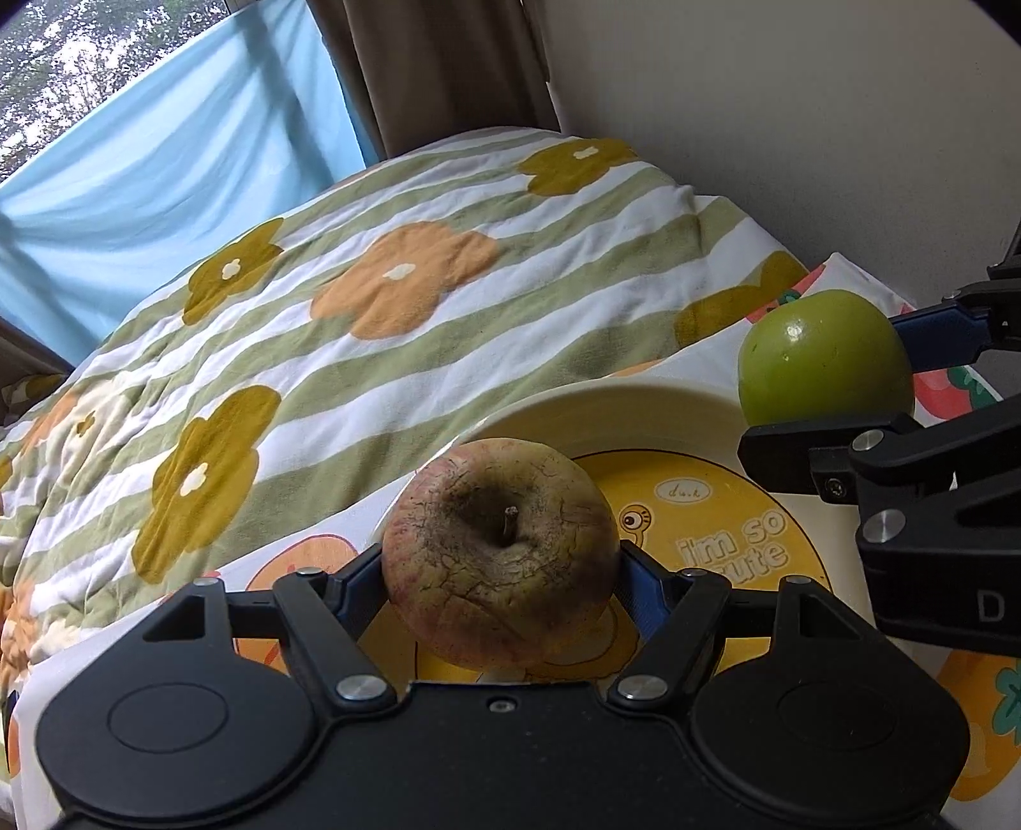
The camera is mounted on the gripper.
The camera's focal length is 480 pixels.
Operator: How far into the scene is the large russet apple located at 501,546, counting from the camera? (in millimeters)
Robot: 121mm
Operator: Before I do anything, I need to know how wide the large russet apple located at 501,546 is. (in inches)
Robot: 2.5in
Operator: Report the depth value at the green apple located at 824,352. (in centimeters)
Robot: 9.6cm
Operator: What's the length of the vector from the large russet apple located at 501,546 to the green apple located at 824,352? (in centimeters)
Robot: 9.6cm
